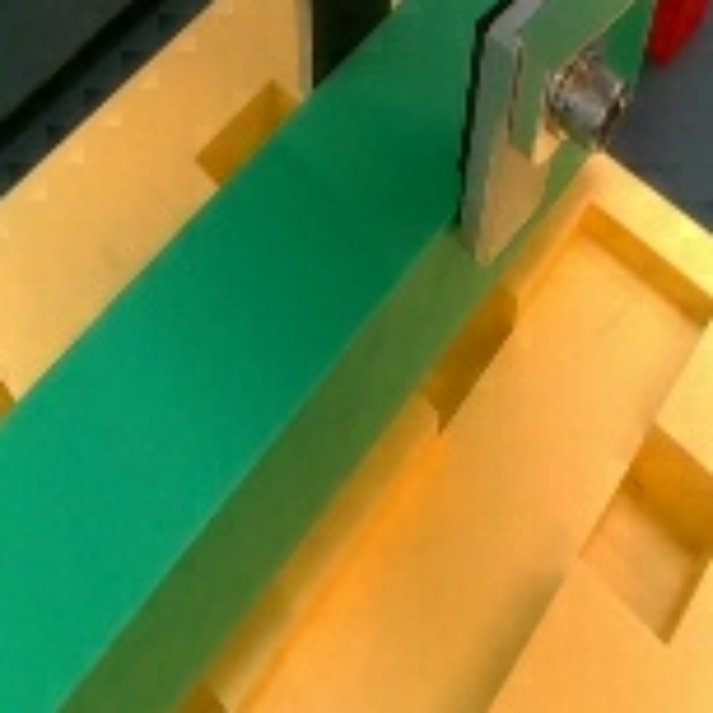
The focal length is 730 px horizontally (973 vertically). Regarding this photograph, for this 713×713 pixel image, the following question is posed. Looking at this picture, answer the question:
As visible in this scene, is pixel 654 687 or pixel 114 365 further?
pixel 654 687

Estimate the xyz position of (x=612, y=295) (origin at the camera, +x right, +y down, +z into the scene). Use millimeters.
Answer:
(71, -13, 201)

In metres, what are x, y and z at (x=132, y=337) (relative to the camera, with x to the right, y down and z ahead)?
(-0.037, -0.002, 0.122)

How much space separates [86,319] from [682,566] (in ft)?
0.535

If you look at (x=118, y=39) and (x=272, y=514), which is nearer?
(x=272, y=514)

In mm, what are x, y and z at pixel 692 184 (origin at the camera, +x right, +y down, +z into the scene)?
(126, -49, 268)

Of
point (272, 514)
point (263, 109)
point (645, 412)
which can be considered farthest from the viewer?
point (263, 109)

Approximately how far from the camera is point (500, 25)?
10.4 centimetres

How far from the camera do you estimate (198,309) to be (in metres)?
0.124

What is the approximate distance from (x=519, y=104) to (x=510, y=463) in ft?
0.303

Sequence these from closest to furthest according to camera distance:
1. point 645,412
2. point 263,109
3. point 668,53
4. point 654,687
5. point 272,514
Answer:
1. point 272,514
2. point 654,687
3. point 645,412
4. point 263,109
5. point 668,53

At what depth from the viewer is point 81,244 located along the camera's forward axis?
0.679 feet

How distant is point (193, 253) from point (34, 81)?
0.207 meters

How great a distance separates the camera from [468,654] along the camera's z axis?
0.554ft

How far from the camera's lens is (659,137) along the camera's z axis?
0.277 metres

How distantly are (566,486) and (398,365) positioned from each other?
64 millimetres

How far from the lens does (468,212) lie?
0.420 ft

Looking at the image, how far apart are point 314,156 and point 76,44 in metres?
0.210

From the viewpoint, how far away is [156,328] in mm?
122

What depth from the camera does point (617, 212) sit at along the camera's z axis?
200mm

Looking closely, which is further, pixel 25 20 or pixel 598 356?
pixel 25 20

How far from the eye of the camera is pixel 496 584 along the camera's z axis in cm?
17.4

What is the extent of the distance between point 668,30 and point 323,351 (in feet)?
0.738
